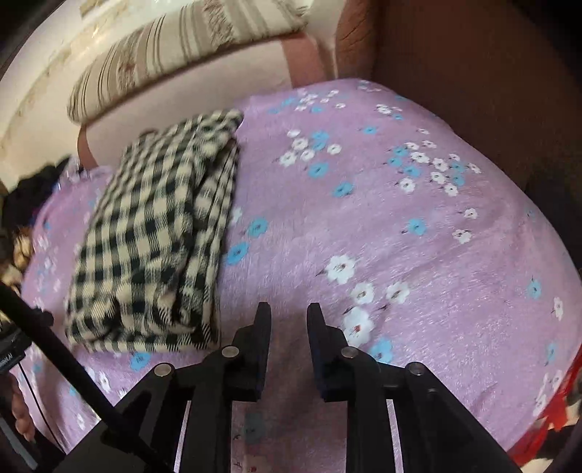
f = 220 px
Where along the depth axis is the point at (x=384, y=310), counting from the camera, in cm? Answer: Roughly 14.3 centimeters
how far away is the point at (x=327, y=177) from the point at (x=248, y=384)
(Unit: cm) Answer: Roughly 21.9 centimeters
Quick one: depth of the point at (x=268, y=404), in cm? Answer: Roughly 12.1 centimeters
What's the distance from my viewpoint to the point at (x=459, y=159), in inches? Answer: Roughly 8.6 inches
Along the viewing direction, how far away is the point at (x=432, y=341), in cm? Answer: Roughly 12.2 centimeters
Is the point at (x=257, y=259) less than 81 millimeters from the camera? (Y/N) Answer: N
